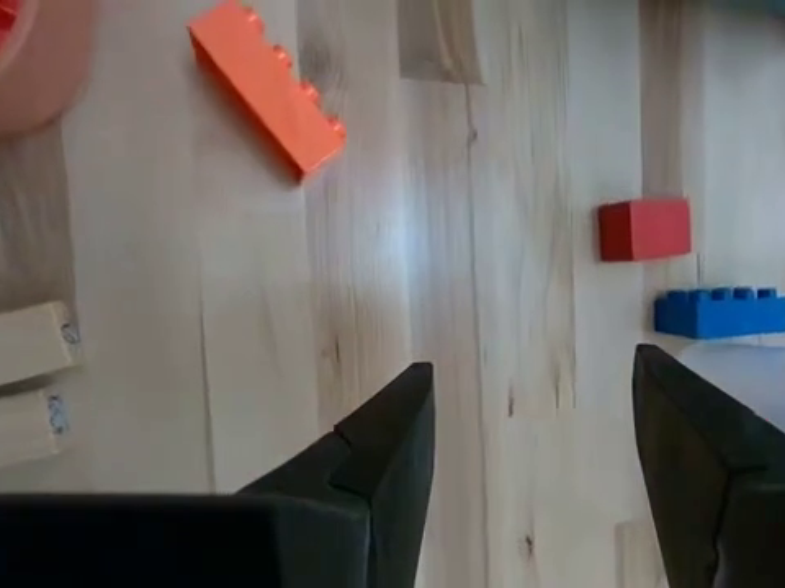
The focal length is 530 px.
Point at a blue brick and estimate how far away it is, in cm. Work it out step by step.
Location: (704, 312)
Edge pixels: (722, 288), (722, 337)
Size in the image = 337 - 288 = 49 px
Physical size ≈ 2.6 cm
Depth = focal length × physical size / size in the image = 530 × 2.6 / 49 = 28.1 cm
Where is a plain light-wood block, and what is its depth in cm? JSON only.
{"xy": [5, 348], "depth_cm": 18.3}
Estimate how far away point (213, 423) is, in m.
0.22
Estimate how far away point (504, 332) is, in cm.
26.4
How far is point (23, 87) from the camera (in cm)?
14.5
